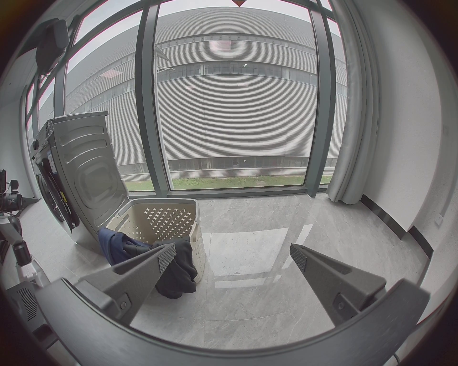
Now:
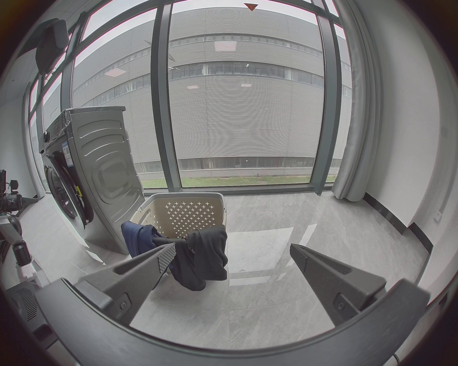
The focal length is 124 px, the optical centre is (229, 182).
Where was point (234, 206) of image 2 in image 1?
[221, 210]
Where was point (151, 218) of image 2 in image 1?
[130, 223]
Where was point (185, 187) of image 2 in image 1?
[174, 190]
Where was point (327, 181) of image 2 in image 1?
[322, 182]
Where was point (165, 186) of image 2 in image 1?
[154, 189]
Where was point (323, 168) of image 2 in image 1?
[317, 169]
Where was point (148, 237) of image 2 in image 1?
[119, 244]
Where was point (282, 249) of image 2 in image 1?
[267, 258]
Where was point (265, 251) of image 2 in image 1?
[249, 260]
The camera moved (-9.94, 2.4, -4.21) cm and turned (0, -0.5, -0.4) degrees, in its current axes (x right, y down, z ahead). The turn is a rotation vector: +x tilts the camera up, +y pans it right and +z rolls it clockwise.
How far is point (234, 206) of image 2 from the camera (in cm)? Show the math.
In image 1: (221, 210)
Lens distortion: small
With the camera's turn undone = (221, 210) rotated by (0, 0.5, 0.4) degrees = (222, 210)
Disparity in x = 222 − 234 = -12 px
Pixels from centre = 222 − 229 = -7 px
Depth = (focal length × move right − pixels from centre × move ahead) ÷ disparity = (124 × (-9.94) − (-7) × (-4.21)) ÷ (-12) = (-1232.56 − 29.47) ÷ (-12) = -1262.03 ÷ (-12) = 105.2 cm
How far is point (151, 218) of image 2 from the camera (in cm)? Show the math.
In image 1: (130, 223)
Lens distortion: too large to triangulate
Depth ≈ 53.9 cm
